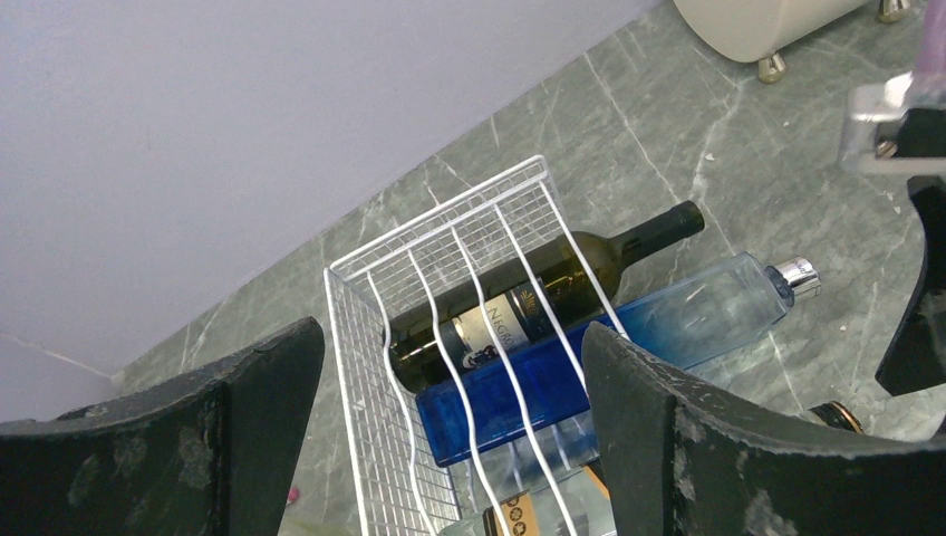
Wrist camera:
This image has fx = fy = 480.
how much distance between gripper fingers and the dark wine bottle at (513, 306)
9.9 inches
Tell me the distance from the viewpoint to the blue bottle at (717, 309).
13.5 inches
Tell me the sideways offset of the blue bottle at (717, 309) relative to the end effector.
Right: 7.1 inches
